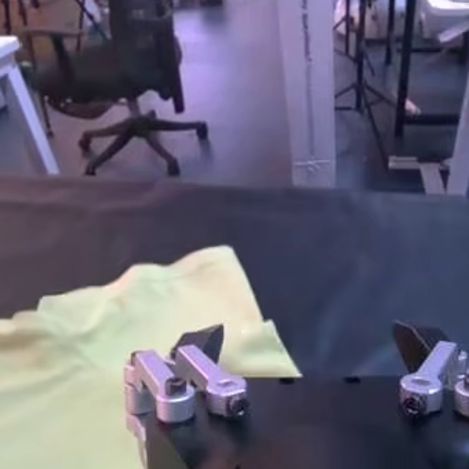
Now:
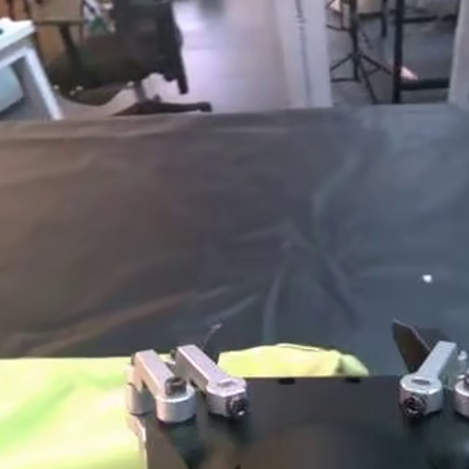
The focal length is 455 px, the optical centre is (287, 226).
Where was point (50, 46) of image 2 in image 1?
[43, 53]
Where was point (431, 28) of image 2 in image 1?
[436, 59]
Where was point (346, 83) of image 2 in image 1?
[349, 113]
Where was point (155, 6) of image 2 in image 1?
[155, 21]
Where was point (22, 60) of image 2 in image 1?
[4, 78]
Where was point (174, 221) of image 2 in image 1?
hidden
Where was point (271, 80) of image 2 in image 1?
[270, 102]
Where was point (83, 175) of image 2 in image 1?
[40, 262]
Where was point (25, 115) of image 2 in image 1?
[13, 120]
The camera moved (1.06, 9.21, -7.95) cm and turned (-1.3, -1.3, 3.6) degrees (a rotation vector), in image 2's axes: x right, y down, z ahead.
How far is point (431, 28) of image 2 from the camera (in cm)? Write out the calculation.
Same point in image 1: (436, 59)
Lens distortion: small
With the camera's turn undone = (436, 59) rotated by (1.3, 1.3, -3.6) degrees = (438, 36)
Parallax in y = 36 - 28 = 8 px, too small to triangulate
Depth by eye ~ 302.4 cm
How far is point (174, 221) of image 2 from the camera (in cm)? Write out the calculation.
Same point in image 1: hidden, so can't triangulate
Depth by eye ~ 41.4 cm
